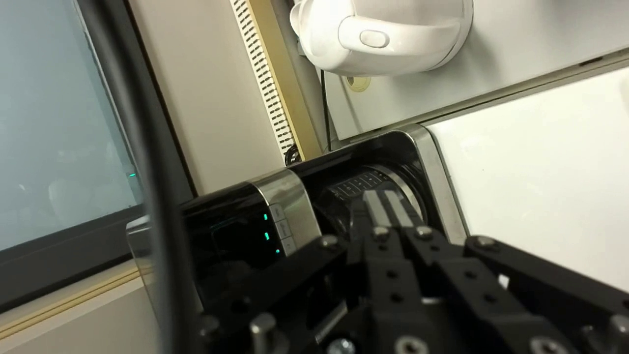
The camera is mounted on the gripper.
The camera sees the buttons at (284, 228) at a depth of 327 mm.
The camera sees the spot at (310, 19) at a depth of 456 mm.
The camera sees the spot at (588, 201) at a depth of 371 mm.
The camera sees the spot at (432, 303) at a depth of 97 mm.
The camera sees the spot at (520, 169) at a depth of 415 mm.
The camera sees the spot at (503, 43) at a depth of 512 mm.
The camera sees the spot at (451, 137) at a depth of 463 mm.
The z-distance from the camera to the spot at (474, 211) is 468 mm.
